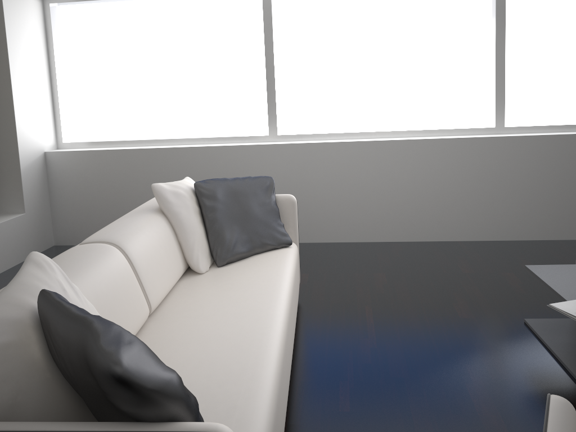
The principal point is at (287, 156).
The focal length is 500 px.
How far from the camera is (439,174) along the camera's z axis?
4.11 m

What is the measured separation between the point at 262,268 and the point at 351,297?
0.80 metres

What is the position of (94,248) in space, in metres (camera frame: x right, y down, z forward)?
(-0.75, 0.36, 1.93)

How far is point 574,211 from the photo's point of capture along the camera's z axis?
4029 mm

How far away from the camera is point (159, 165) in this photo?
4363mm

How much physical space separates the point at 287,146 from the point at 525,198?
78.8 inches

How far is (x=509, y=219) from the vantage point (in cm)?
409

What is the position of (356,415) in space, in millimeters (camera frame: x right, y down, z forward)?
(269, 1018, 1949)

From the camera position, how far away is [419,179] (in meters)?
4.13

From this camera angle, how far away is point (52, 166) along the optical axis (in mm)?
4473

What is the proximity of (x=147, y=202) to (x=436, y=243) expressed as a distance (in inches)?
97.1

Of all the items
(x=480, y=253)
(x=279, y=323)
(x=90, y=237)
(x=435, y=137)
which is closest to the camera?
(x=279, y=323)

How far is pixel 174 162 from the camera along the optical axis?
14.3 ft

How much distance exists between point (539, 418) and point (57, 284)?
5.90 feet

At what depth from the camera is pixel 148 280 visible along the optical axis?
6.89ft

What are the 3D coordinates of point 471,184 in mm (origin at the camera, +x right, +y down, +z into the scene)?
(1512, 228, 4090)

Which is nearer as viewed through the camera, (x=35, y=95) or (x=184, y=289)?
(x=184, y=289)

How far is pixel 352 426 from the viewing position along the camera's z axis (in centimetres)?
189

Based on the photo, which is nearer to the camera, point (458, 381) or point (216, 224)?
point (458, 381)

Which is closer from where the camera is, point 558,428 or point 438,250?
point 558,428

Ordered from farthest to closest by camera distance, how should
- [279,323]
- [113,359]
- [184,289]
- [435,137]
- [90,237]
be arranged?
1. [435,137]
2. [184,289]
3. [90,237]
4. [279,323]
5. [113,359]

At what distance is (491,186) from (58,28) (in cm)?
420

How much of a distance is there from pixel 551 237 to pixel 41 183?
14.4ft
